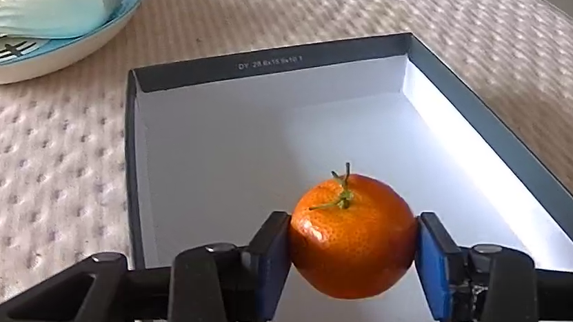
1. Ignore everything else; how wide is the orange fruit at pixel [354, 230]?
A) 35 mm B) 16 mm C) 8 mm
A
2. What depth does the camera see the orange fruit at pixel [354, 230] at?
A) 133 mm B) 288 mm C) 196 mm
A
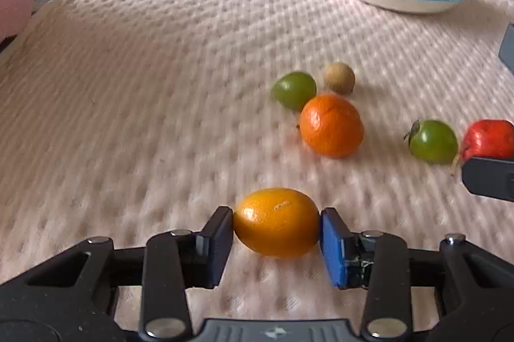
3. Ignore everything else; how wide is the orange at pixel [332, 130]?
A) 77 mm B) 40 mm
B
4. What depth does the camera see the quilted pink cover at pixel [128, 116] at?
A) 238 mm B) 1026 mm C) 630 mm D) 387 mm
A
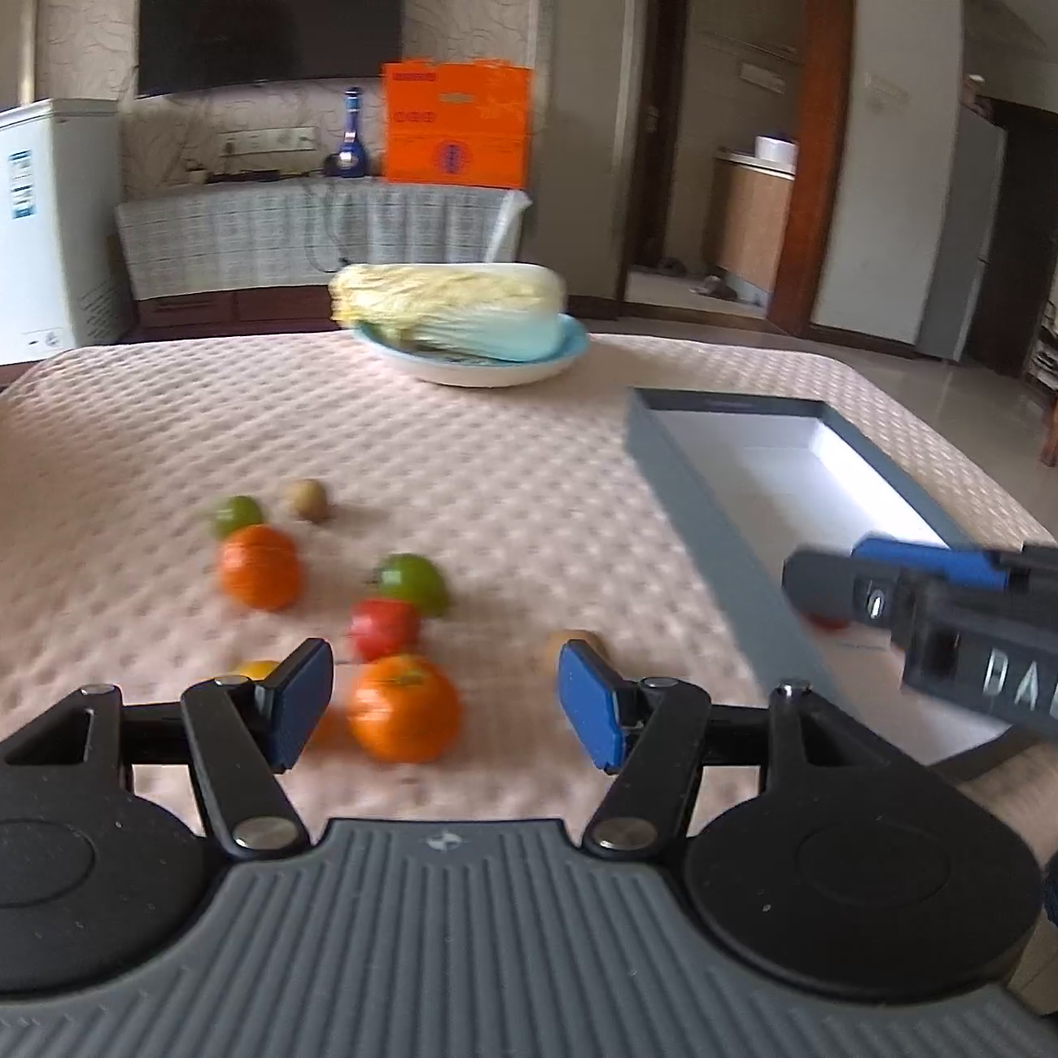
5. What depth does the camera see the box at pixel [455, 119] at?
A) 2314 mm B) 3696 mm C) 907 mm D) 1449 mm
D
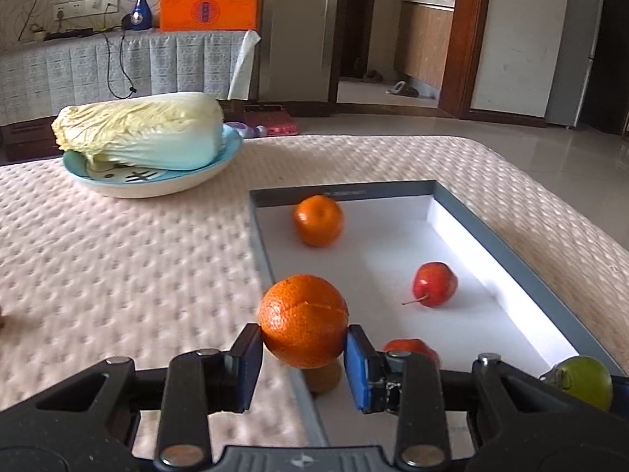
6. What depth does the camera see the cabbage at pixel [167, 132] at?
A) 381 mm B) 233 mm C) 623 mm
A
